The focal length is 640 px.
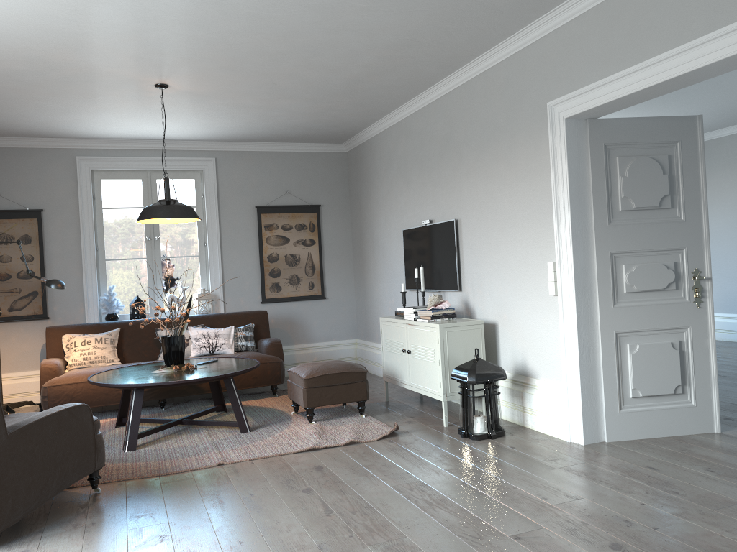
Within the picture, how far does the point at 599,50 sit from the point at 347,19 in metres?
1.52

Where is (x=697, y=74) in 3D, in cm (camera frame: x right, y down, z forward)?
(165, -99, 320)

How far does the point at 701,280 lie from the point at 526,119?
1.56 m

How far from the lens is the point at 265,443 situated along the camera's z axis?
176 inches

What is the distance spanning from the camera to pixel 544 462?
3.73 meters

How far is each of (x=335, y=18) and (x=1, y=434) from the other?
2.92 metres

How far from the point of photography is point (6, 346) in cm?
646

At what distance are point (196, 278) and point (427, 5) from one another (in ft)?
14.5

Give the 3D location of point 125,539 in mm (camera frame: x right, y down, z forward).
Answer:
(-1124, 1239, 2952)

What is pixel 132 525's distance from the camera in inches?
123

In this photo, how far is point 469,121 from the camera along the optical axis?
5118 millimetres

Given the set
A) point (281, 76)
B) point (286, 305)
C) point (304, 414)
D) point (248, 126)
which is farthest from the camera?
point (286, 305)

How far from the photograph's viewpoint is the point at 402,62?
4.81 metres

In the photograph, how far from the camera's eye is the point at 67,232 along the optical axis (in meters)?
6.69

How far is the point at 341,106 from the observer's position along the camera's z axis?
5.98 metres

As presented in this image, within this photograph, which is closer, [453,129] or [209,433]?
[209,433]

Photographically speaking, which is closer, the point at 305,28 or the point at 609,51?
the point at 609,51

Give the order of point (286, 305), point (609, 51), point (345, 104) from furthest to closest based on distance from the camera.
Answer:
point (286, 305) → point (345, 104) → point (609, 51)

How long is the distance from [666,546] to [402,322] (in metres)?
2.94

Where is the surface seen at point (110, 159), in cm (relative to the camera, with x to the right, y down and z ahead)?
(-276, -120, 683)

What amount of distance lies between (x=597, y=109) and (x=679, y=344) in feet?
5.29

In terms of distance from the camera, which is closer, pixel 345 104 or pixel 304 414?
pixel 304 414

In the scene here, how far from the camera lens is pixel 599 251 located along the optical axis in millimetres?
4061
